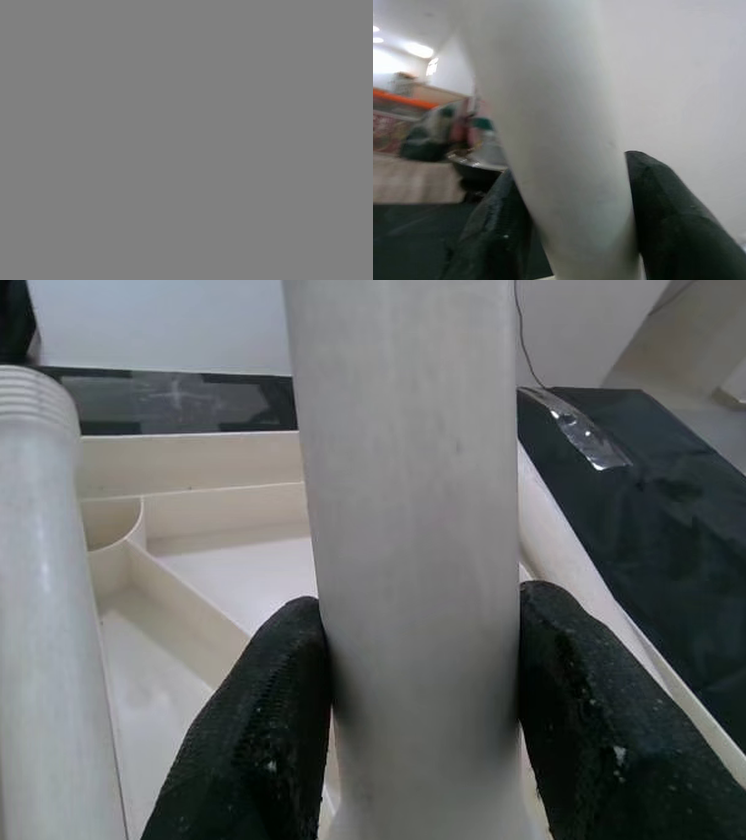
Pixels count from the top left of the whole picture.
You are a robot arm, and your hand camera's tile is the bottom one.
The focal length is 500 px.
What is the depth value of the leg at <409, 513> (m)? 0.072
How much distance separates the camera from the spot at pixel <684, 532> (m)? 0.481
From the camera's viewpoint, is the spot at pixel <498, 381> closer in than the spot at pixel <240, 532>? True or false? true
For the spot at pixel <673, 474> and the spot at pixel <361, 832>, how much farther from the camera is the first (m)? 0.461
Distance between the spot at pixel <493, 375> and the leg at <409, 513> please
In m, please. 0.025
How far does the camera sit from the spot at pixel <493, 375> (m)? 0.074
